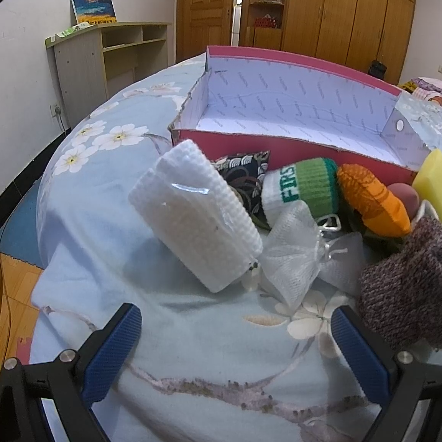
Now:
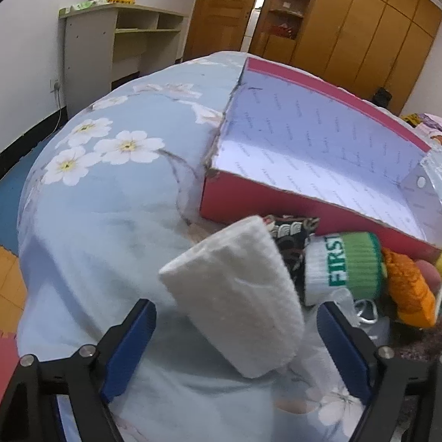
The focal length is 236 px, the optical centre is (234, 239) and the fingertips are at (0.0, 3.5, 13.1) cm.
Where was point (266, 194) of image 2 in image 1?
[221, 141]
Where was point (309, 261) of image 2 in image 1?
[265, 186]
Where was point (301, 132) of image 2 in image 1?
[271, 101]
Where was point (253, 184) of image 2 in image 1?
[208, 134]
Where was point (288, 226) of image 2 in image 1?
[239, 159]
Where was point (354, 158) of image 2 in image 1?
[328, 115]
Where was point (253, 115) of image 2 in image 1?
[225, 95]
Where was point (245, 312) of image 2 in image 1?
[189, 215]
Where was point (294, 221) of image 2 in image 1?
[245, 155]
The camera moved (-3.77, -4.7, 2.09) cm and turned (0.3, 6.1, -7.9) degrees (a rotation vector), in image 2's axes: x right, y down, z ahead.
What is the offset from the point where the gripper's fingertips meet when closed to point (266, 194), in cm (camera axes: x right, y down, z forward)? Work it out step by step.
Same point in image 1: (221, 141)
Lens distortion: small
Without the rotation = (221, 141) rotated by (-0.3, -6.1, 7.9) degrees = (209, 139)
Parallax in x = 209 − 266 = -57 px
Pixels from centre = 209 − 234 = -25 px
Depth = (focal length × move right − pixels from centre × move ahead) / parallax = (236 × (-3.77) − (-25) × 2.09) / (-57) = (-889.72 − (-52.25)) / (-57) = -837.47 / (-57) = 14.7 cm
Right of the camera = (x − centre x) × depth / focal length = (266 − 234) × 14.7 / 236 = 2.0 cm
Down from the camera = (y − centre y) × depth / focal length = (194 − 239) × 14.7 / 236 = -2.8 cm
Offset = (right, down, depth) − fingertips = (2.0, -2.8, 14.7) − (0.0, 3.5, 13.1) = (2.0, -6.3, 1.6) cm
Between the fingers? no
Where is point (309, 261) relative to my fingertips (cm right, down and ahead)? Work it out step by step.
Same point in image 1: (265, 186)
Lens distortion: small
Without the rotation = (265, 186) rotated by (-0.3, -6.1, 7.9) degrees = (247, 191)
Parallax in y = 191 − 261 = -70 px
Pixels from centre = 191 − 239 = -48 px
Depth = (focal length × move down − pixels from centre × move ahead) / parallax = (236 × (-4.7) − (-48) × 2.09) / (-70) = (-1109.2 − (-100.32)) / (-70) = -1008.88 / (-70) = 14.4 cm
Right of the camera ≈ 4.8 cm
Down from the camera ≈ 1.4 cm
Offset = (right, down, depth) − fingertips = (4.8, 1.4, 14.4) − (0.0, 3.5, 13.1) = (4.8, -2.1, 1.3) cm
Between the fingers? no
